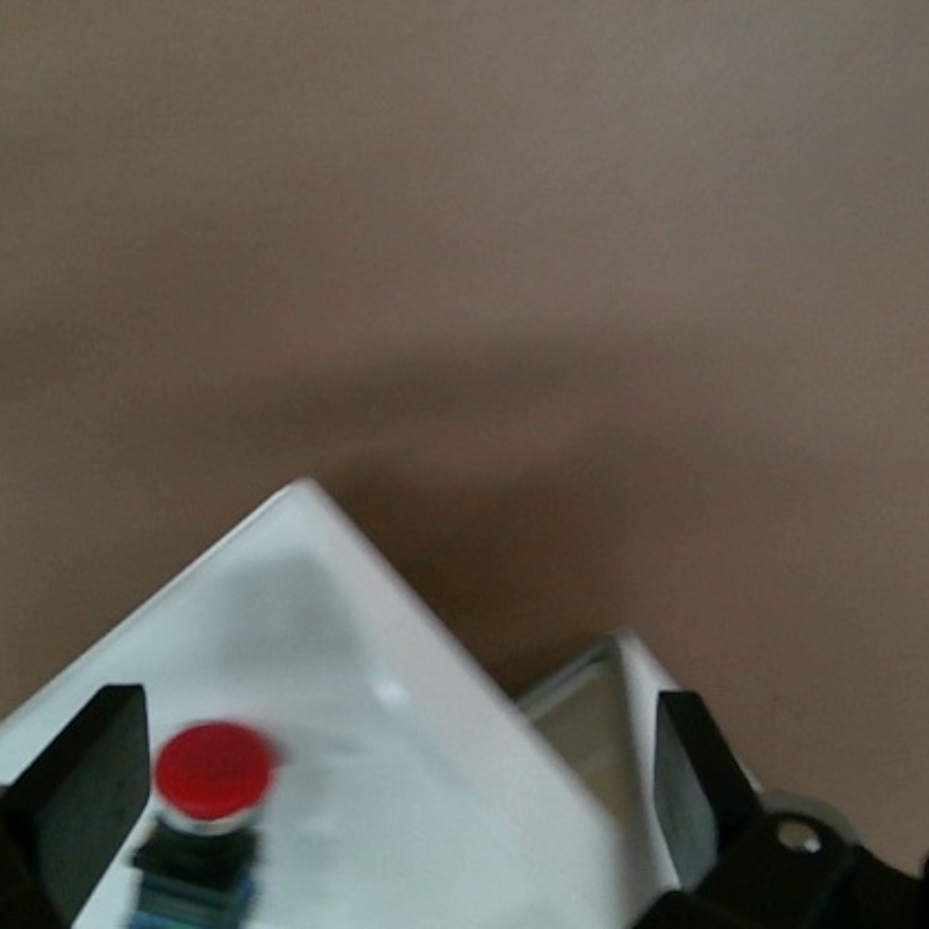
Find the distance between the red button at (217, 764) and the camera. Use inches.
9.3 in
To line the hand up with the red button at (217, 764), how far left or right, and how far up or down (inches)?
2.3 in left; 1.9 in down
